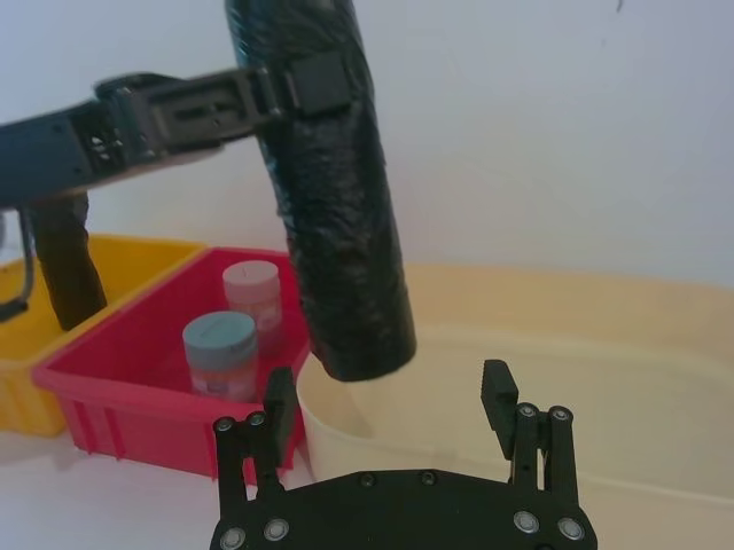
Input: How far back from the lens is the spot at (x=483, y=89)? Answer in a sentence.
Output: The spot at (x=483, y=89) sits about 16.5 inches away.
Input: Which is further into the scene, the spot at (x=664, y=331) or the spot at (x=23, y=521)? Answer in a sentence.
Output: I'd go with the spot at (x=664, y=331).
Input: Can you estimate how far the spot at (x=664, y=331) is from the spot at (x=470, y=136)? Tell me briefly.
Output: Looks like 10.2 inches.
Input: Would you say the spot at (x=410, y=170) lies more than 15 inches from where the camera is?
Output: yes
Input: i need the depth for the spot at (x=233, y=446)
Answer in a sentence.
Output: It's roughly 5.4 inches from the lens.
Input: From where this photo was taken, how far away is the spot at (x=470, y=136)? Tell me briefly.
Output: Estimated at 17.4 inches.
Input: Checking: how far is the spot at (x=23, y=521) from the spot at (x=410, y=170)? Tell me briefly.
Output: Roughly 16.4 inches in a straight line.
